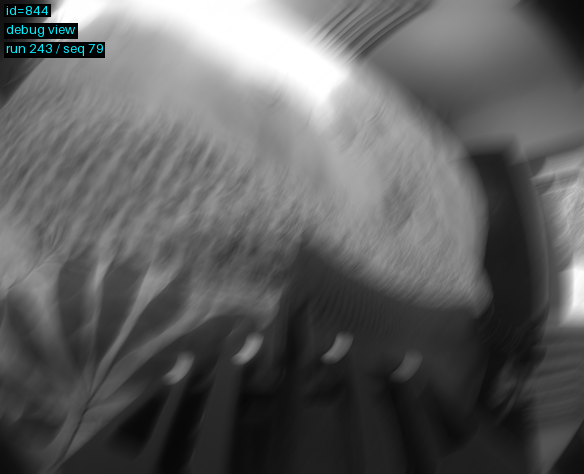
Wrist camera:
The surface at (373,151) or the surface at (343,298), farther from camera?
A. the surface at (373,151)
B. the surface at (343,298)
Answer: A
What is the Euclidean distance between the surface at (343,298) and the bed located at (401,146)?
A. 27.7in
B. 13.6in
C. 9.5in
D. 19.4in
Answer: A
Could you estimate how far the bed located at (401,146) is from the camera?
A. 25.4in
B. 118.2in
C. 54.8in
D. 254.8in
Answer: A
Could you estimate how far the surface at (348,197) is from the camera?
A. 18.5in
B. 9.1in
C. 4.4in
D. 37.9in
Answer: A
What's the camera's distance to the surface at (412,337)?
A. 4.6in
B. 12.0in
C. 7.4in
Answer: C
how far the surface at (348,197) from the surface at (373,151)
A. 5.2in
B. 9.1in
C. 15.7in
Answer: B
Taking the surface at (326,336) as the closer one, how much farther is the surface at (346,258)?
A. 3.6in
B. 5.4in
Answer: B
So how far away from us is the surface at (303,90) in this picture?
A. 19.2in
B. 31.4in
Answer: A
